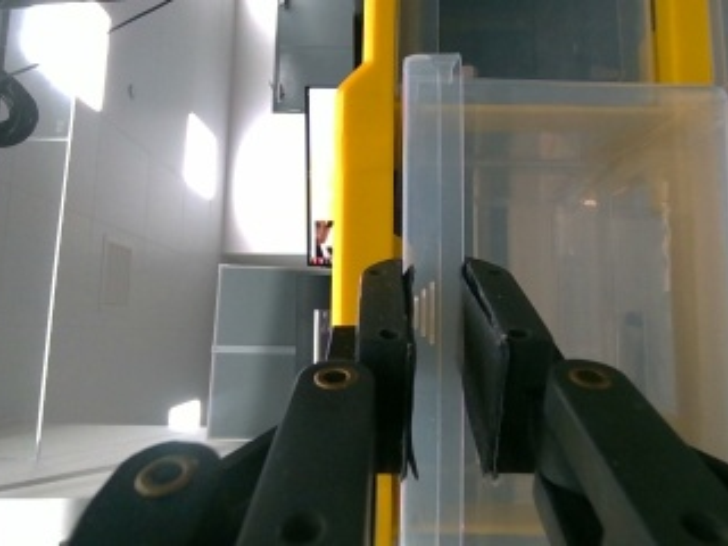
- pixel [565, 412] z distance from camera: 7 centimeters
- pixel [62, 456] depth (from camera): 191 centimeters
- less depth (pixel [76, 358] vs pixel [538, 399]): pixel [538, 399]
